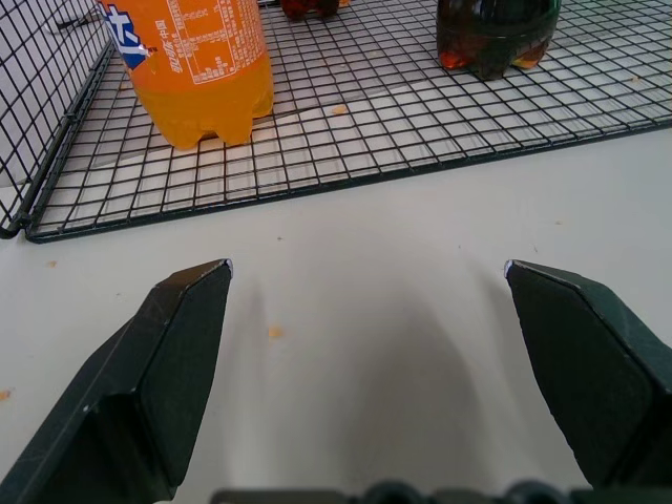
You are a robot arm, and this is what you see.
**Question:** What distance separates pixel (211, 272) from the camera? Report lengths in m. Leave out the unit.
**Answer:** 0.092

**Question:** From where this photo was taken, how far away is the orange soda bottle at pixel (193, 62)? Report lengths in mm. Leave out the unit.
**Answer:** 168

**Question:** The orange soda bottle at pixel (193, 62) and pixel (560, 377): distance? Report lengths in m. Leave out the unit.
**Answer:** 0.169

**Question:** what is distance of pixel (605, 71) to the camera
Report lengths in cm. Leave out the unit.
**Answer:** 23.1

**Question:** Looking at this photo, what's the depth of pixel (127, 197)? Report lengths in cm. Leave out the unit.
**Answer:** 18.4

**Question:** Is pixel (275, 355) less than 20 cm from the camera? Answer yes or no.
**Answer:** yes

